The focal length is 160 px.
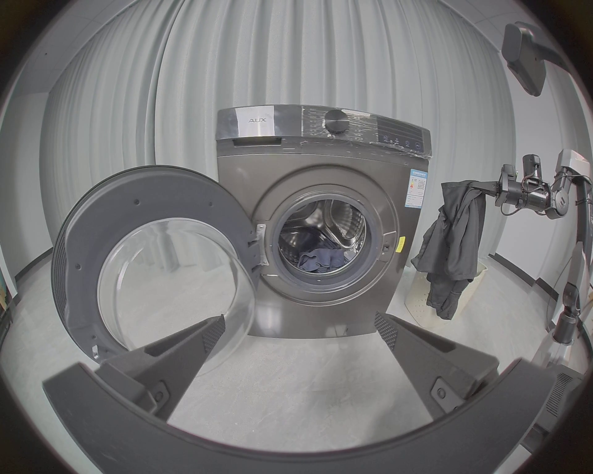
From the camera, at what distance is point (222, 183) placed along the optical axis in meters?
0.383

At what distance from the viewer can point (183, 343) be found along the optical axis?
2.19 inches

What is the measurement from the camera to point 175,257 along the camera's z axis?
40.99 inches

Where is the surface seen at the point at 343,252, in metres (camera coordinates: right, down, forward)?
(0.227, 0.079, 0.754)

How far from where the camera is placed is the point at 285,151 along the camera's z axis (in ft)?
1.155

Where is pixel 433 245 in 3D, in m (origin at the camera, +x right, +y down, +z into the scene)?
(0.384, 0.026, 0.363)

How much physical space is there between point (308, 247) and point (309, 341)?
1.478 feet

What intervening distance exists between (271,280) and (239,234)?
21.9 cm

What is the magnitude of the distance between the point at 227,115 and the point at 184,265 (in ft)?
3.749

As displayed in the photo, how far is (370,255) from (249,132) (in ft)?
1.572

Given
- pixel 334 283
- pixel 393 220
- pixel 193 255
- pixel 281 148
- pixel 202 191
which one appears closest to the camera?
pixel 202 191

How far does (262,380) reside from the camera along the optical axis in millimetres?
461

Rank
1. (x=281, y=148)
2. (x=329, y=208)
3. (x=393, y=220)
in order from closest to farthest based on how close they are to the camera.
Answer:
(x=281, y=148) → (x=393, y=220) → (x=329, y=208)

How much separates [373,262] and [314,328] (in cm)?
36.0

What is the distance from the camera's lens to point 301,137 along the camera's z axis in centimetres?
33.6

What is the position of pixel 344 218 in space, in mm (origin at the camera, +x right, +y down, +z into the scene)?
(232, -89, 749)

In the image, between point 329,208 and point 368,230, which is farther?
point 329,208

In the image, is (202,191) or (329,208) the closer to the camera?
(202,191)

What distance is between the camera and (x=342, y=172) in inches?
14.96

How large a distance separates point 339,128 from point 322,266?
441 millimetres

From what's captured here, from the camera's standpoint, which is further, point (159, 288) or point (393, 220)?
point (159, 288)

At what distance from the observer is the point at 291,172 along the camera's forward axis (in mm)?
375

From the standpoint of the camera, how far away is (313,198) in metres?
0.401
